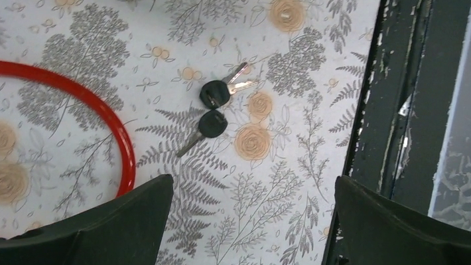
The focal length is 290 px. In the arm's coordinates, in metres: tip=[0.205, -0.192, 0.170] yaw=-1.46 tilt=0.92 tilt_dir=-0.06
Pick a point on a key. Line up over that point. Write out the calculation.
Key: at (212, 124)
Going straight down, the gripper lands at: (223, 166)
Offset right in the image ≈ -0.012 m
Offset up in the image ≈ 0.044 m
Image right, in the arm's axes = (cos(yaw), sin(yaw)) = (cos(-1.46), sin(-1.46)) = (0.111, -0.994)
Image up, in the arm's axes = (-sin(yaw), cos(yaw)) = (0.994, 0.111)
Move = offset right × image right + offset up × image up = -0.012 × (0.111, -0.994) + 0.044 × (0.994, 0.111) = (0.042, 0.017) m
Target = tip + move = (0.205, -0.192) + (0.042, 0.017) = (0.247, -0.175) m
Distance to move = √(0.042² + 0.017²) = 0.045 m
Already lined up (within 0.02 m)? 0.045 ≥ 0.02, so no
